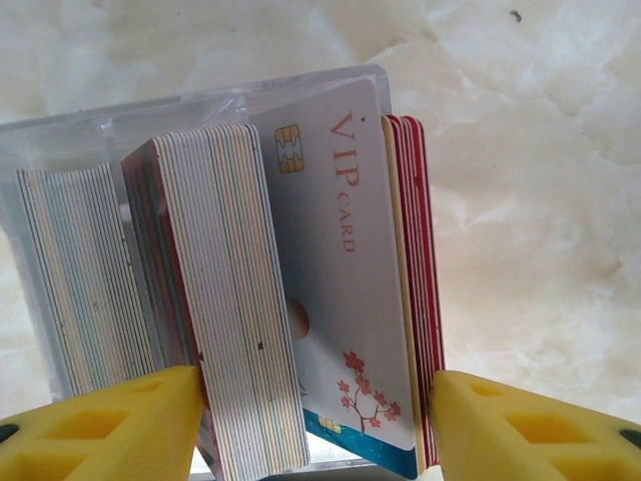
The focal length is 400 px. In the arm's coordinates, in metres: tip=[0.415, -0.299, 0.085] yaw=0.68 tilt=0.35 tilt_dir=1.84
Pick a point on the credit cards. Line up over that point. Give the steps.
Credit cards: pixel (341, 281)
Going straight down, the gripper lands at: (309, 362)
Offset right in the image ~ 0.007 m
Offset up in the image ~ 0.024 m
Image right, in the arm's axes = (cos(yaw), sin(yaw)) = (cos(0.68), sin(0.68)) = (0.778, 0.629)
Image up, in the arm's axes = (-sin(yaw), cos(yaw)) = (-0.629, 0.778)
Move = offset right * image right + offset up * image up = 0.007 * (0.778, 0.629) + 0.024 * (-0.629, 0.778) = (-0.010, 0.023) m
Goal = tip + move = (0.415, -0.299) + (-0.010, 0.023) = (0.405, -0.276) m
Length of the move = sqrt((-0.010)**2 + 0.023**2) = 0.025 m
Lined up already (within 0.02 m)? 0.025 >= 0.02, so no
